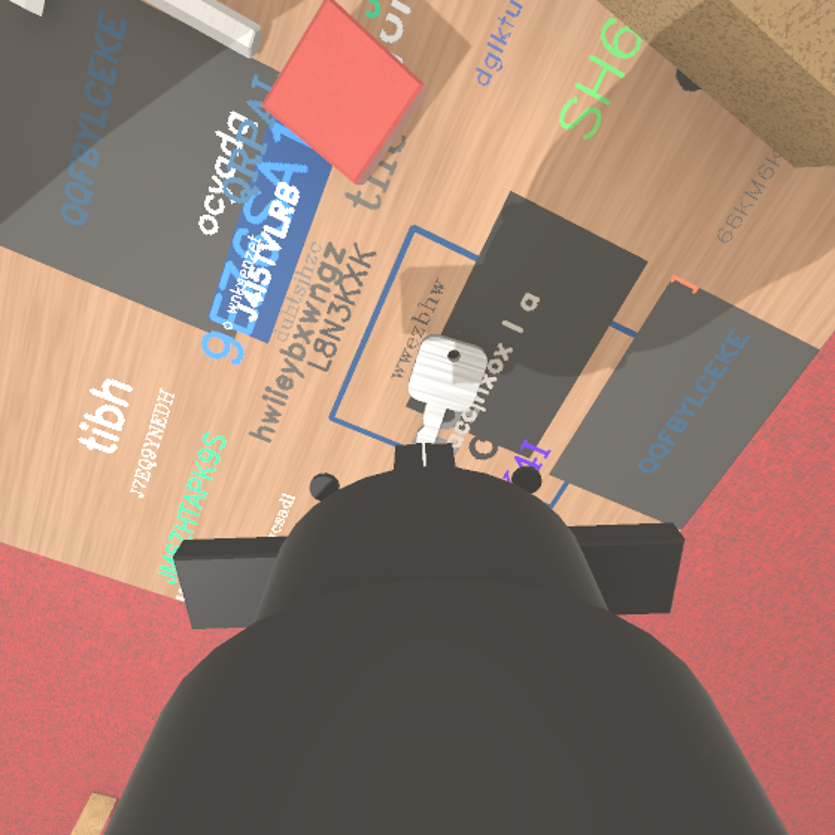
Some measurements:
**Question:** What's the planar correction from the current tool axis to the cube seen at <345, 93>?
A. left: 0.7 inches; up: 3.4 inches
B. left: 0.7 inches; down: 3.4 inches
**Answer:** A

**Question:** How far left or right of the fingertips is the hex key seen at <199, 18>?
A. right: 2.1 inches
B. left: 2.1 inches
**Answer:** B

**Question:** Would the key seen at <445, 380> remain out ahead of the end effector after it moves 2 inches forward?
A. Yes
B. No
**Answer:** B

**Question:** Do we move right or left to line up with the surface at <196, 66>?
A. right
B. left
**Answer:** B

